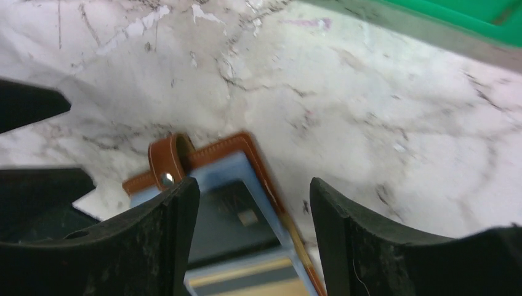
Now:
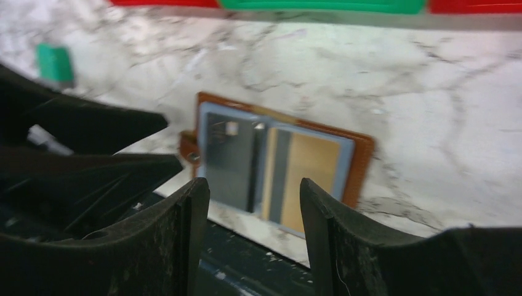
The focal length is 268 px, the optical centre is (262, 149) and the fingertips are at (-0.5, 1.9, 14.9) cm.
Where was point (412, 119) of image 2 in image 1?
[437, 164]
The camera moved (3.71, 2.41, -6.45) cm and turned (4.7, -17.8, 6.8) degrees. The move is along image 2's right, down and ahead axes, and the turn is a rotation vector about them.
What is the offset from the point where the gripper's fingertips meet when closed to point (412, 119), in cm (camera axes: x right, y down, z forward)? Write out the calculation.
Same point in image 1: (437, 164)
Lens distortion: small
Without the rotation = (437, 164) rotated by (-4.7, 17.8, -6.8) degrees = (596, 161)
Disparity in x = 596 - 412 = 184 px
Pixels from centre = 596 - 262 = 334 px
Depth = (focal length * move right - pixels from centre * move ahead) / disparity = (268 * 3.71 - 334 * (-6.45)) / 184 = (994.28 - (-2154.3)) / 184 = 3148.58 / 184 = 17.1 cm
Right of the camera = (x - centre x) * depth / focal length = (412 - 262) * 17.1 / 268 = 9.6 cm
Down from the camera = (y - centre y) * depth / focal length = (119 - 149) * 17.1 / 268 = -1.9 cm
Offset = (right, down, depth) - fingertips = (9.6, -1.9, 17.1) - (-0.5, 1.9, 14.9) = (10.1, -3.8, 2.2) cm
Would the fingertips close on that exact spot? no
